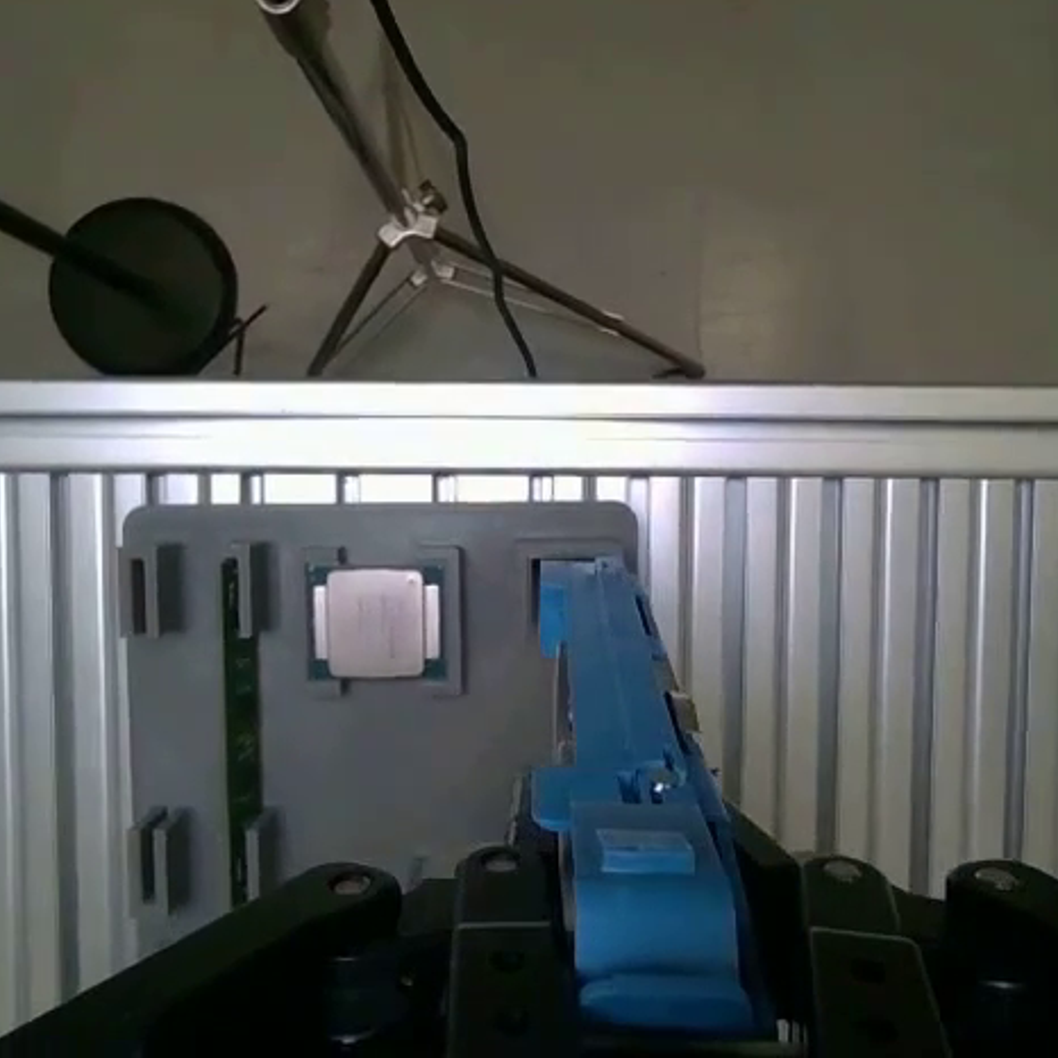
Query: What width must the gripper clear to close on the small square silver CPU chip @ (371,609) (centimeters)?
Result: 4.0 centimeters
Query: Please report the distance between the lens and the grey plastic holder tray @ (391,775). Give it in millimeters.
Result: 364 millimeters
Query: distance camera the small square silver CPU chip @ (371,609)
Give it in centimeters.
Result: 35.5 centimeters
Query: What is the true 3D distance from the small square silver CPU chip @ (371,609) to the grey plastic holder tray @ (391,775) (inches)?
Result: 2.7 inches
